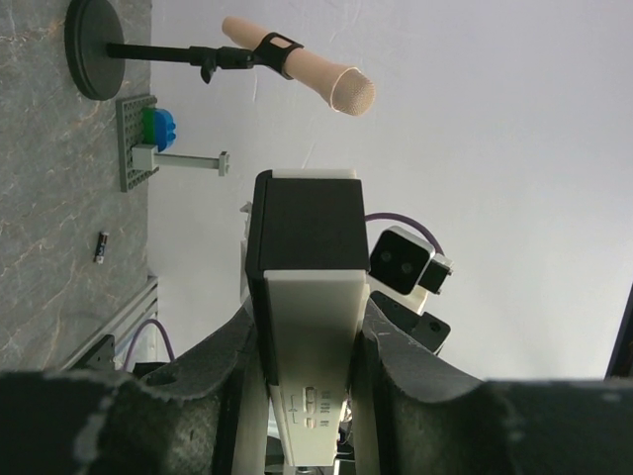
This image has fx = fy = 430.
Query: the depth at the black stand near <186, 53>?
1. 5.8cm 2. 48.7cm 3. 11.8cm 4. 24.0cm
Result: 2. 48.7cm
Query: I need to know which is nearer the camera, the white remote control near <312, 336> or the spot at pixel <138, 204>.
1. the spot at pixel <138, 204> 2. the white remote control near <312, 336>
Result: 2. the white remote control near <312, 336>
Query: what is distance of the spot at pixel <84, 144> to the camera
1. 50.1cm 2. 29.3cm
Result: 1. 50.1cm
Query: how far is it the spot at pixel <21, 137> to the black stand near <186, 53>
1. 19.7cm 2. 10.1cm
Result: 1. 19.7cm
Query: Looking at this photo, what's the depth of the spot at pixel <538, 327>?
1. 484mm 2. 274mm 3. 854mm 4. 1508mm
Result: 3. 854mm
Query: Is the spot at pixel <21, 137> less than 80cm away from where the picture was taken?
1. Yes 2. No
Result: 1. Yes
